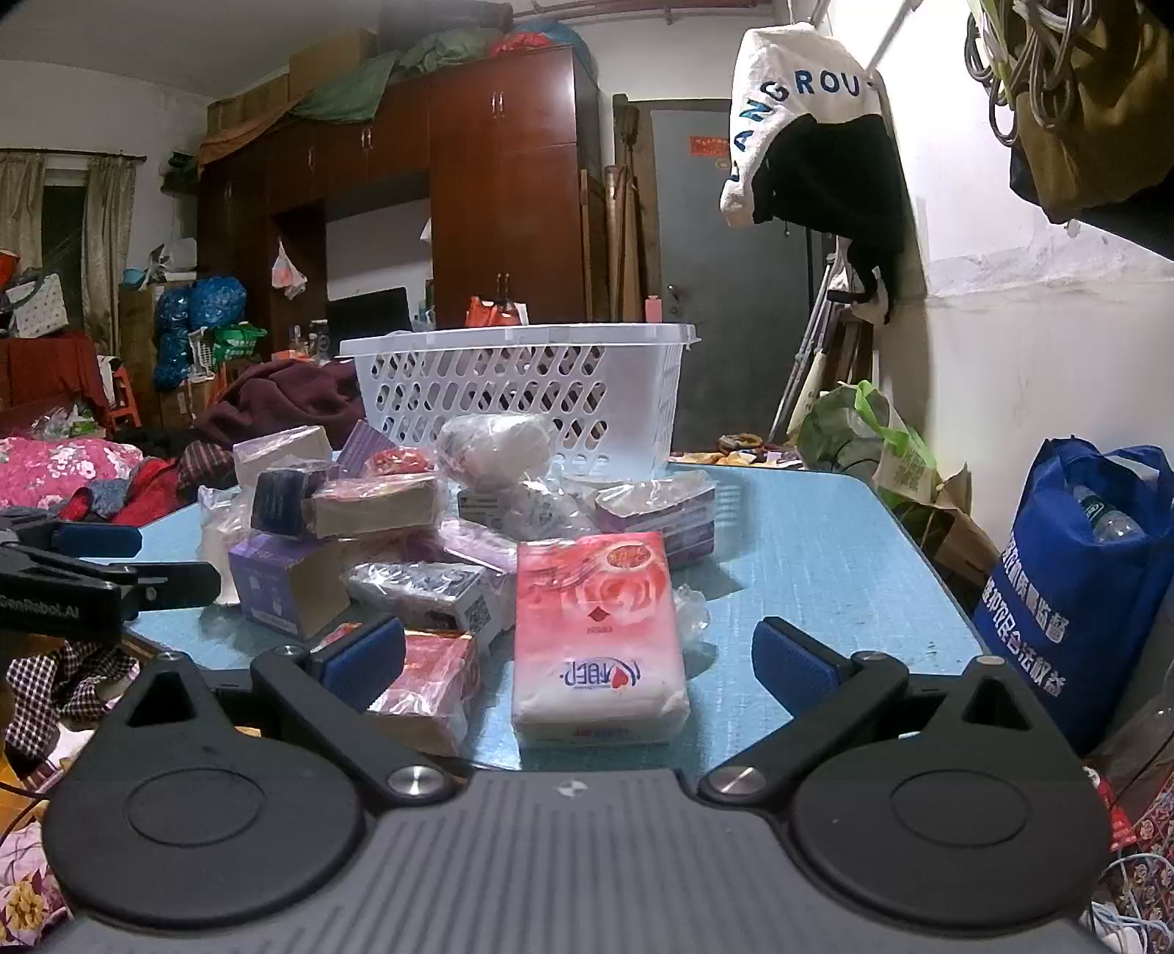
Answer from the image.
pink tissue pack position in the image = <595, 639>
